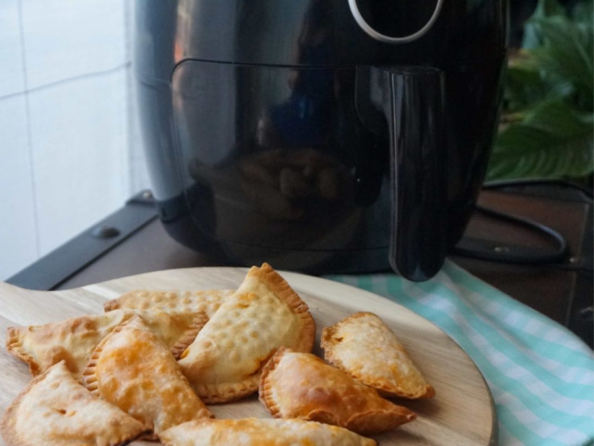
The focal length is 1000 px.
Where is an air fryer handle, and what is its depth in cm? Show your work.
Position in the image: (417, 168)
Edges: (413, 67), (420, 279)
Size in the image = √((420 − 413)² + (279 − 67)²) = 212 px
Real size ≈ 13.6 cm
Distance from the camera = focal length × real size ÷ size in the image = 1000 × 13.6 ÷ 212 = 64.2 cm
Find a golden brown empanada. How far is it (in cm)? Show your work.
Position in the image: (89, 334)
Edges: (8, 349), (207, 318)
Size in the image = √((207 − 8)² + (349 − 318)²) = 201 px
Real size ≈ 12.3 cm
Distance from the camera = focal length × real size ÷ size in the image = 1000 × 12.3 ÷ 201 = 61.2 cm
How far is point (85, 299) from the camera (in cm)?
68.0
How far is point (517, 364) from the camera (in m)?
0.669
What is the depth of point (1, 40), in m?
0.822
